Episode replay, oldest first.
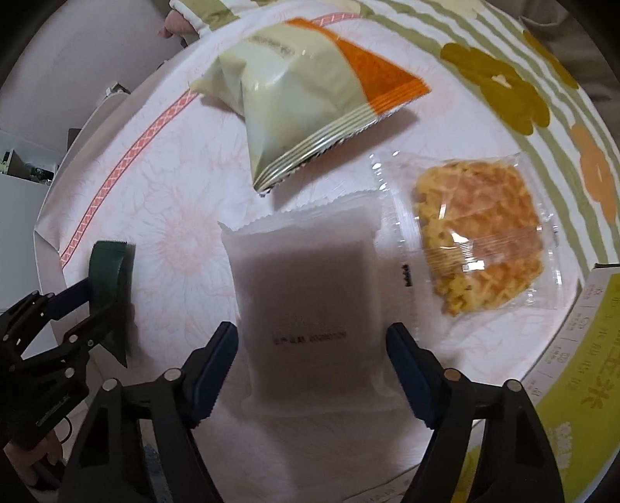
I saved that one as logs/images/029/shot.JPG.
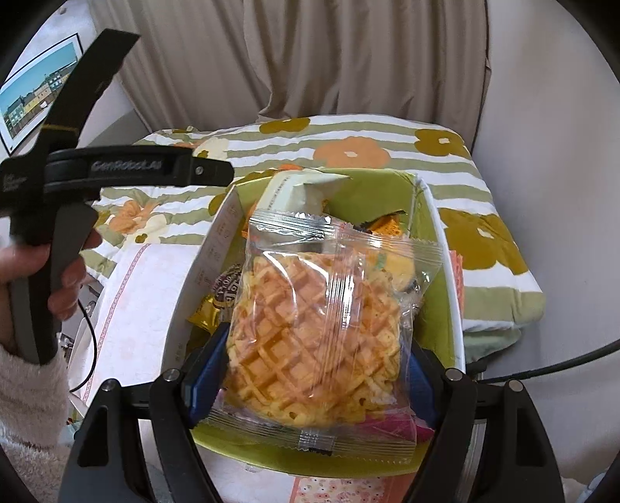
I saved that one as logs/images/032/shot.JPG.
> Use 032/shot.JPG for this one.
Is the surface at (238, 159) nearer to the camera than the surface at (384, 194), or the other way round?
surface at (384, 194)
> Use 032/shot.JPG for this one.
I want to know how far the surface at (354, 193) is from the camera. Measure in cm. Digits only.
29.1
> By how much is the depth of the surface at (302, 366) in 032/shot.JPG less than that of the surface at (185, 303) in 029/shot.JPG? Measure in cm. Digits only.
3.1
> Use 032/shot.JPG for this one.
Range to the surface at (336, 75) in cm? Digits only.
98.1
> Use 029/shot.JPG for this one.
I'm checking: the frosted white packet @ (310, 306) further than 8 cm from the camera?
yes
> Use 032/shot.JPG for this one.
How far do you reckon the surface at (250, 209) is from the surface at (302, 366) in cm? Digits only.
26.0
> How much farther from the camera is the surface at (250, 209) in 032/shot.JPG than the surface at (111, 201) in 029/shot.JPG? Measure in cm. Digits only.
17.7
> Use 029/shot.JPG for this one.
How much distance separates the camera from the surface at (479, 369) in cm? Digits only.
10.3
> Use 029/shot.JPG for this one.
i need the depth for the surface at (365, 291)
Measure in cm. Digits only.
10.8
